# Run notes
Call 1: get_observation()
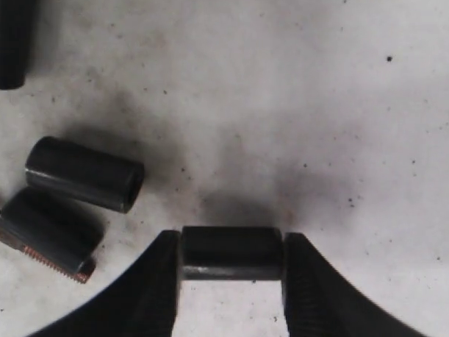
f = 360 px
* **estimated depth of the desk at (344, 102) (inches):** 4
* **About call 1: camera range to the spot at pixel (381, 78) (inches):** 4
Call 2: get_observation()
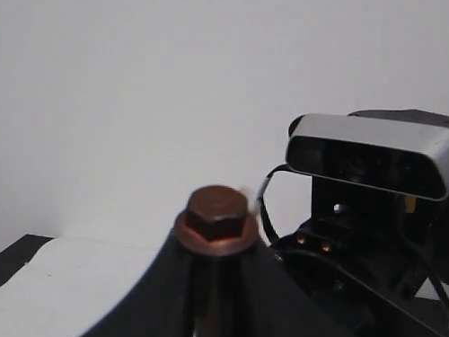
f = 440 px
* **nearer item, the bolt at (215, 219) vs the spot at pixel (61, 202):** bolt at (215, 219)
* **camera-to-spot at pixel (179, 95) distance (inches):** 27
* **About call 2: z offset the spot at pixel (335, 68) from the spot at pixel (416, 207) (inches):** 14
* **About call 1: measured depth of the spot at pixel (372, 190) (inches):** 5
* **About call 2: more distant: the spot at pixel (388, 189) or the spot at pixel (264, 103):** spot at pixel (264, 103)
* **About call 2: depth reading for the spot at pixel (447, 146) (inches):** 8
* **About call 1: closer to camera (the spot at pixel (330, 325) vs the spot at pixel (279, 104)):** spot at pixel (330, 325)
